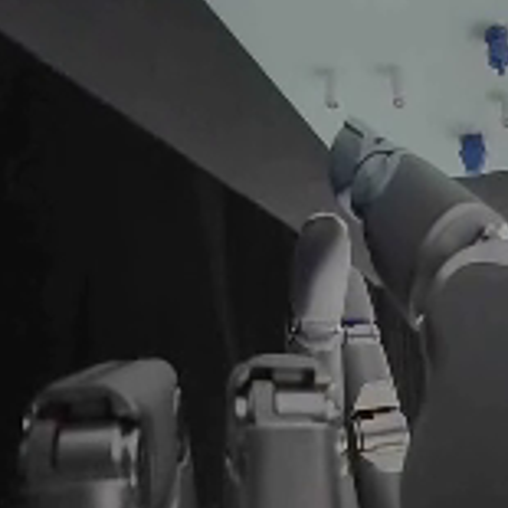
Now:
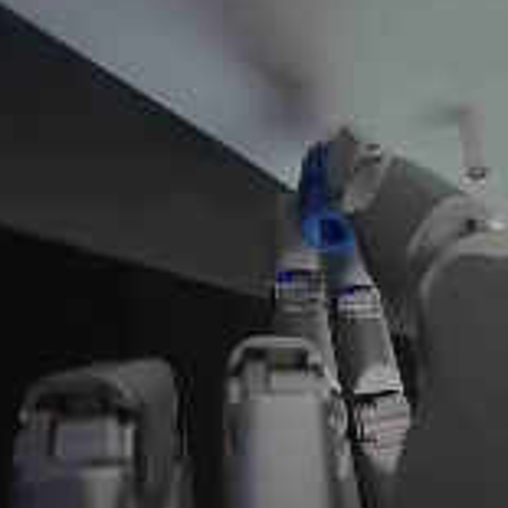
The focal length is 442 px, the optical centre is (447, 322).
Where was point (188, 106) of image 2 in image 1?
[250, 38]
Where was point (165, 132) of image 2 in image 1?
[228, 51]
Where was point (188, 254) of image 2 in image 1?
[207, 140]
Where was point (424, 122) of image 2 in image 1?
[373, 73]
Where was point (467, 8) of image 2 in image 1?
[398, 17]
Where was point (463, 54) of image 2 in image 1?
[396, 38]
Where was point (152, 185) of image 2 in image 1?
[206, 82]
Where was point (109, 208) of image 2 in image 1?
[171, 92]
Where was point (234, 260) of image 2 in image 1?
[236, 153]
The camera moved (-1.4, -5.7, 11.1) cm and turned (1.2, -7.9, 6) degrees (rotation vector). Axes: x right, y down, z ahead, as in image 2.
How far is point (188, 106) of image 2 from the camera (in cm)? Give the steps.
Match in image 1: (250, 38)
Lens distortion: too large to triangulate
Estimated depth ≈ 10.6 cm
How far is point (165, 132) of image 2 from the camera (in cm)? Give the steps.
Match in image 1: (228, 51)
Lens distortion: too large to triangulate
Estimated depth ≈ 12.1 cm
